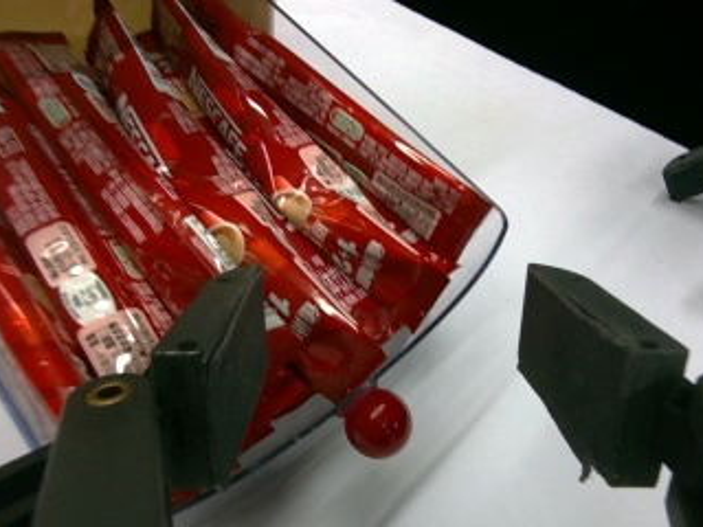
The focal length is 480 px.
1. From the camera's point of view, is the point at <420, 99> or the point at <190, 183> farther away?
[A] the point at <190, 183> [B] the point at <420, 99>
B
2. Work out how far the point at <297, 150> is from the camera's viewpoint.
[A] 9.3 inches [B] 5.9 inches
B
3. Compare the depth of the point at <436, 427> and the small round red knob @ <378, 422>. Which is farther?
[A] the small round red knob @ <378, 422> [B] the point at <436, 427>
B
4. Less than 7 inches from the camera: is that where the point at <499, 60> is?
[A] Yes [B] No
B
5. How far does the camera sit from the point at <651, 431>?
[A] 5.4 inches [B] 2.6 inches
B
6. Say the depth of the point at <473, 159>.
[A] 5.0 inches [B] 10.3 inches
B
